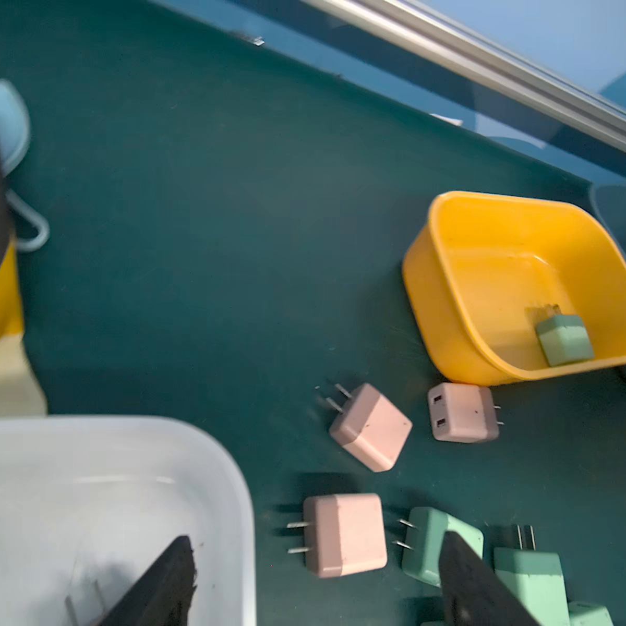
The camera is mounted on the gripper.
Which of the loose pink plug @ column 343, row 533 or the binned green plug @ column 565, row 338 would a ball rolled straight from the camera at constant speed hit first, if aimed at each in turn? Answer in JSON. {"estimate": "the loose pink plug"}
In which direction, left or right, would the yellow bin @ column 419, row 292 travel across the frame if it were taken away from the middle? Answer in JSON. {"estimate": "right"}
